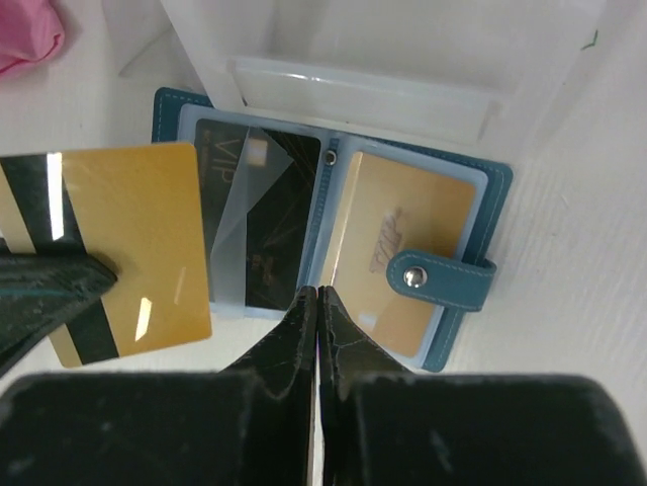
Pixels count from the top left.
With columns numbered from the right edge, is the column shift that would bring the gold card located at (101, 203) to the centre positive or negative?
negative

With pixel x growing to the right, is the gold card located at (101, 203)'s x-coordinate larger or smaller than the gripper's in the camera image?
smaller

